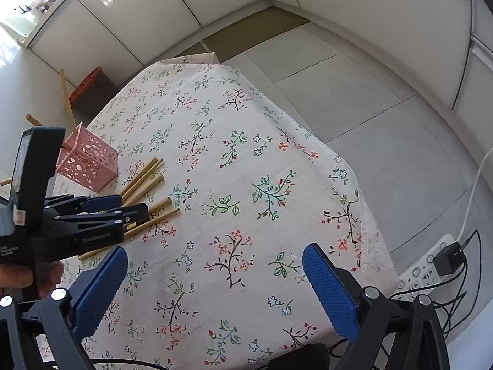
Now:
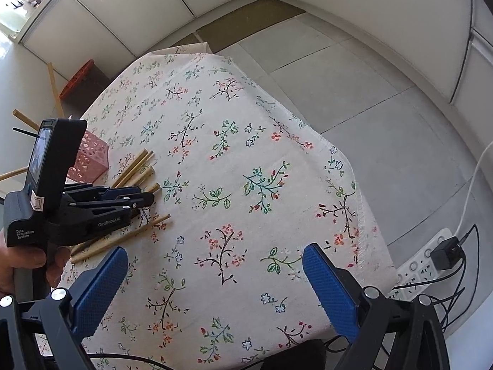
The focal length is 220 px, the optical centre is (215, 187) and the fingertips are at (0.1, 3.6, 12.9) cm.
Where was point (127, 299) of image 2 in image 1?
[135, 303]
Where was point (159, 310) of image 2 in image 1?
[167, 313]
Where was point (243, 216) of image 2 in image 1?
[251, 222]
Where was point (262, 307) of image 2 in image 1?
[269, 309]
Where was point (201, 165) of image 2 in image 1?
[210, 173]
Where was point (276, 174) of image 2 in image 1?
[283, 182]
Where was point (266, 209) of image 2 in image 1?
[273, 216]
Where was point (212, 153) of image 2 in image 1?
[221, 162]
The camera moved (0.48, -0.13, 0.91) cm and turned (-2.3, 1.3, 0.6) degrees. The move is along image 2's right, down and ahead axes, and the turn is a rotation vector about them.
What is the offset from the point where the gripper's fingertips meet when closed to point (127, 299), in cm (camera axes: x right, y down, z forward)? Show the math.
Same point in image 1: (135, 303)
Lens distortion: too large to triangulate
Depth by eye ≈ 22.9 cm
Right of the camera ≈ -10.9 cm
Down from the camera ≈ 13.9 cm
Offset = (right, down, depth) − fingertips = (-10.9, 13.9, 22.9) − (0.1, 3.6, 12.9) = (-11.0, 10.3, 10.0) cm
Is that point where the fingertips would close? no
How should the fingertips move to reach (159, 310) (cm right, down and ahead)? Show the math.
Same point in image 1: (167, 313)
Lens distortion: too large to triangulate
Depth by eye ≈ 20.4 cm
Right of the camera ≈ -6.1 cm
Down from the camera ≈ 13.3 cm
Offset = (right, down, depth) − fingertips = (-6.1, 13.3, 20.4) − (0.1, 3.6, 12.9) = (-6.2, 9.7, 7.5) cm
Is that point where the fingertips would close? no
